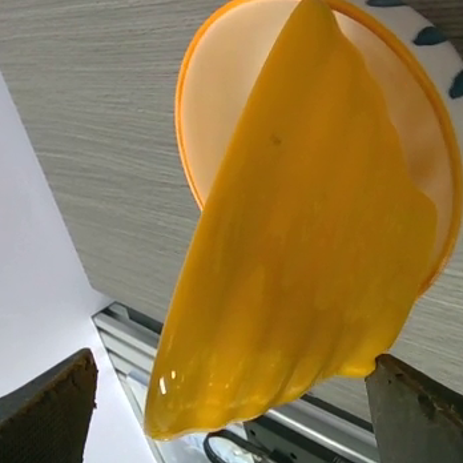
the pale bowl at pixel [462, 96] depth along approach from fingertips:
4 cm
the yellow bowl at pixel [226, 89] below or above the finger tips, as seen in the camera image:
Above
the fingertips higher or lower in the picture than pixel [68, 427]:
Higher
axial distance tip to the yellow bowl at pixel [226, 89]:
7 cm
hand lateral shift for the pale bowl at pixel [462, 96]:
Right by 6 cm
